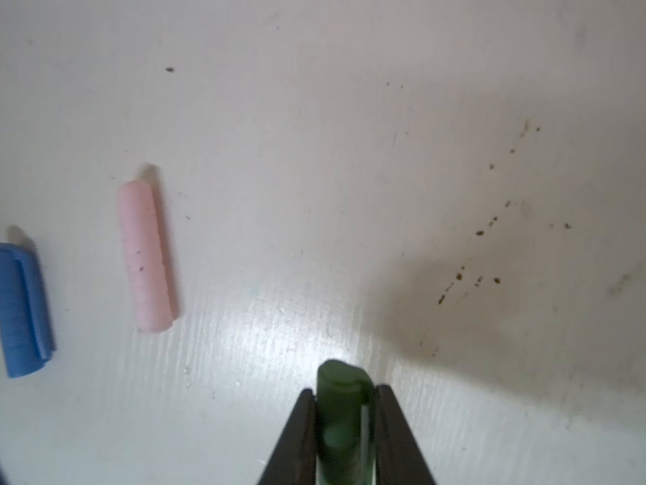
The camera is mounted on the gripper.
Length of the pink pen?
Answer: 0.057 m
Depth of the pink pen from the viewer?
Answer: 0.122 m
